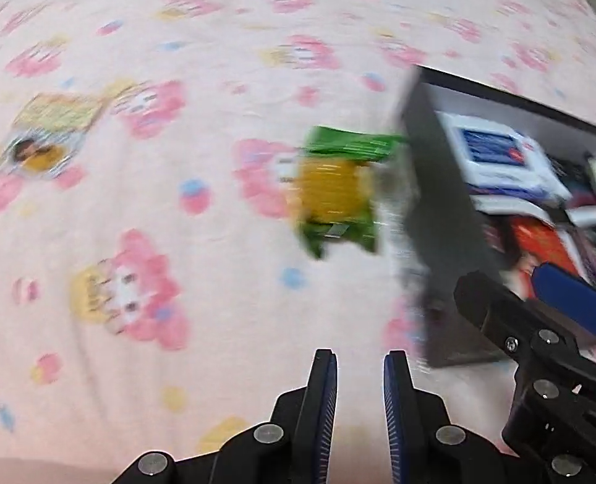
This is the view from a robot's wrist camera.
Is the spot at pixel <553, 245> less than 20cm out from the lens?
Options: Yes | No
No
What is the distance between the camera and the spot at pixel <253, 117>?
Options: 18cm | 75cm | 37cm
37cm
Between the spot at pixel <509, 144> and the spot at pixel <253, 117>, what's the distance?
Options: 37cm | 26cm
26cm
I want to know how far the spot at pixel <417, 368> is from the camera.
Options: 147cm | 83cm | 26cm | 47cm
26cm
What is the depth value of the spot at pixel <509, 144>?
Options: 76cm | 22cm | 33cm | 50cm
33cm
